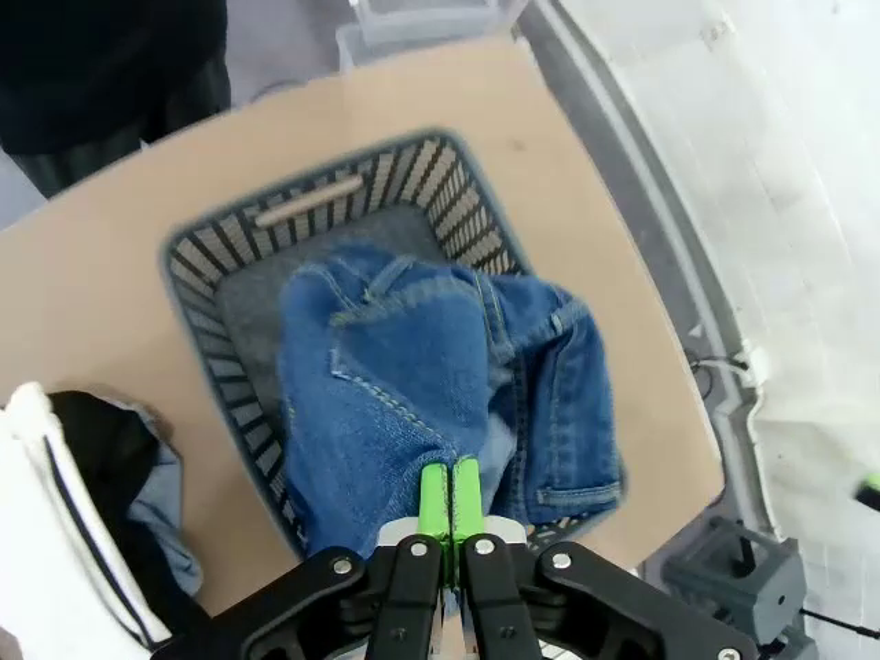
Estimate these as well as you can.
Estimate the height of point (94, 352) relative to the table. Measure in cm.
0cm
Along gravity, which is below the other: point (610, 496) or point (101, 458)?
point (101, 458)
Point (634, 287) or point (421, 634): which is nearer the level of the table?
point (634, 287)
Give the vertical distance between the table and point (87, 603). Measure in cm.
11cm
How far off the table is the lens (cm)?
42cm
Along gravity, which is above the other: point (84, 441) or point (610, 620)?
point (610, 620)
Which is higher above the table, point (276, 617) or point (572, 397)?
point (276, 617)
